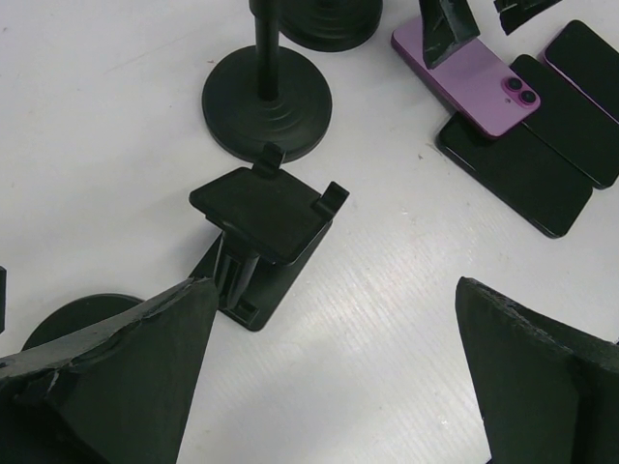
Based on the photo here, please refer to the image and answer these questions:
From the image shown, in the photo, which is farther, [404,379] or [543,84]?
[543,84]

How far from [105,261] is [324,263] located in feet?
0.561

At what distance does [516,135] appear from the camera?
0.381m

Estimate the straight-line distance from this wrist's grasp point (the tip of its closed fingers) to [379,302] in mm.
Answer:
203

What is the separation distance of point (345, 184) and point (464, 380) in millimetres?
191

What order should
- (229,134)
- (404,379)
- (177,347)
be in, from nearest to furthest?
(177,347) < (404,379) < (229,134)

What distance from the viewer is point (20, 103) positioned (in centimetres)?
36.5

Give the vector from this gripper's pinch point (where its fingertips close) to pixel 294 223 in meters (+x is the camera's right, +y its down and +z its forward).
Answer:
(-0.017, -0.025, 0.107)

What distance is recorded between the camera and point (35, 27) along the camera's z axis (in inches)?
15.16

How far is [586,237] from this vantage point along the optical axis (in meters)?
0.370

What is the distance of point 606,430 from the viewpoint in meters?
0.062

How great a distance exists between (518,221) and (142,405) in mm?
357

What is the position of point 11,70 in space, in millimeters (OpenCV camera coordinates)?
(-254, -138, 373)

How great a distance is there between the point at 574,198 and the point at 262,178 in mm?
289

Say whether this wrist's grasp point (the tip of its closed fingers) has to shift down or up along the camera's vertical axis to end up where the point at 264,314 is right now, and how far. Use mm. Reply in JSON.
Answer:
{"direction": "down", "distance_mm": 44}

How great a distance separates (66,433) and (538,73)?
1.518 feet

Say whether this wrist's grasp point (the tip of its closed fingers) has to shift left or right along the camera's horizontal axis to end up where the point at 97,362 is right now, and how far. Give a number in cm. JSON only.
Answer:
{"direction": "left", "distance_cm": 4.8}

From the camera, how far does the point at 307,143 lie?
14.26 inches

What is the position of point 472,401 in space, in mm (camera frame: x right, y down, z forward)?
(131, 136, 326)

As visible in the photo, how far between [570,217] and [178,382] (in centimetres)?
37.3

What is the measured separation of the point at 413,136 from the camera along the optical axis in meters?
0.383

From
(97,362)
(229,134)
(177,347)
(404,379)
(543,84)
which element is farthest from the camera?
(543,84)

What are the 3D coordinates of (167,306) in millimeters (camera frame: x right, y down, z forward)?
(-37, 20, 113)

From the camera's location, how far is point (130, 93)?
37.4 centimetres

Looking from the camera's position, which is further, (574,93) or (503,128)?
(574,93)

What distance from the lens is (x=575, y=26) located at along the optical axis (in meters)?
0.417
